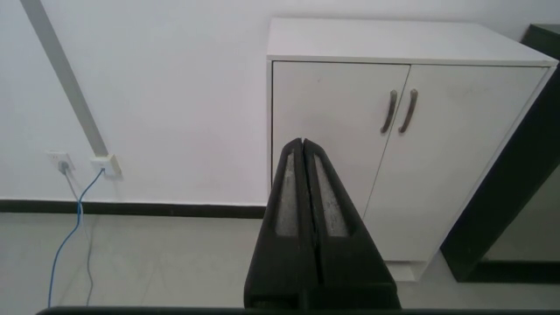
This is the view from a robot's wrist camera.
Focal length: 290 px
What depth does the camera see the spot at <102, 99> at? 32.9 in, roughly.
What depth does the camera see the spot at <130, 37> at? 28.5 in, roughly.
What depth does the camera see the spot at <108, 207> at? 44.4 in, roughly.
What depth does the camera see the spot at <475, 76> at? 19.8 in, roughly.
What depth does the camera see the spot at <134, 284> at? 37.7 in, roughly.
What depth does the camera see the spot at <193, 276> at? 38.6 in, roughly.
